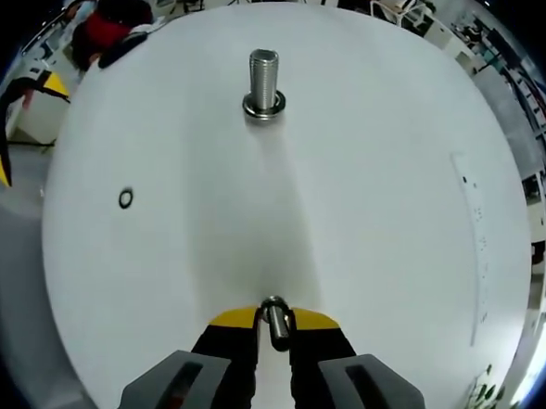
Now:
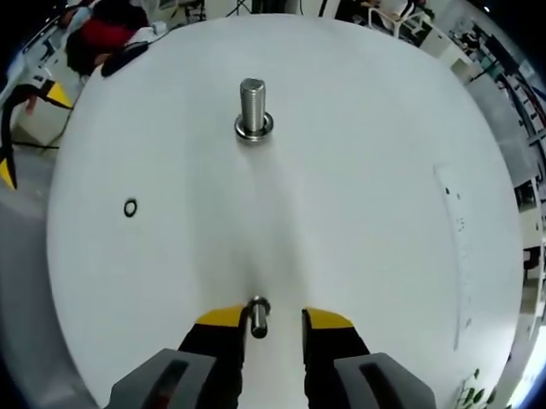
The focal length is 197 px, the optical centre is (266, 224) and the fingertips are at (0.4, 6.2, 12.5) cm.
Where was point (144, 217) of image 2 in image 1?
[141, 209]
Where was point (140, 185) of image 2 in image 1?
[138, 173]
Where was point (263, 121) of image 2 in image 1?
[274, 99]
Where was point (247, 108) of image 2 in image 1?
[258, 83]
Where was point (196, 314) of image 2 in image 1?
[207, 316]
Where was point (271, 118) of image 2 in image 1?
[282, 96]
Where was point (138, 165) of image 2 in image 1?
[137, 152]
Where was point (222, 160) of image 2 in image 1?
[228, 143]
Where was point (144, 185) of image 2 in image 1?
[142, 174]
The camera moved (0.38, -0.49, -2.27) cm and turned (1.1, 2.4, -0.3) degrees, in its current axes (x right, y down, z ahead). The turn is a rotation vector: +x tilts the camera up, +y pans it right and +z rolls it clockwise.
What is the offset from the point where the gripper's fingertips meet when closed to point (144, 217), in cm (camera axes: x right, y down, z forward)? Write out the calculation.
In image 1: (141, 209)
Lens distortion: large, but it has little effect on this depth
Corrected for the turn = (141, 209) rotated by (-1.1, -2.4, 0.3) degrees = (129, 212)
Disparity in x = 129 - 144 = -15 px
Pixels from centre = 129 - 266 = -137 px
Depth = (focal length * move right - pixels from centre * move ahead) / disparity = (197 * 0.38 - (-137) * (-2.27)) / (-15) = (74.86 - 310.99) / (-15) = -236.13 / (-15) = 15.7 cm
Right of the camera ≈ -11.3 cm
Down from the camera ≈ -0.6 cm
Offset = (right, down, depth) - fingertips = (-11.3, -0.6, 15.7) - (0.4, 6.2, 12.5) = (-11.7, -6.8, 3.2) cm
Between the fingers? no
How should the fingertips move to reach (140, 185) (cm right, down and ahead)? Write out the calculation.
In image 1: (138, 173)
Lens distortion: too large to triangulate
Estimated depth ≈ 16.9 cm
Right of the camera ≈ -12.9 cm
Down from the camera ≈ -4.0 cm
Offset = (right, down, depth) - fingertips = (-12.9, -4.0, 16.9) - (0.4, 6.2, 12.5) = (-13.3, -10.2, 4.4) cm
Between the fingers? no
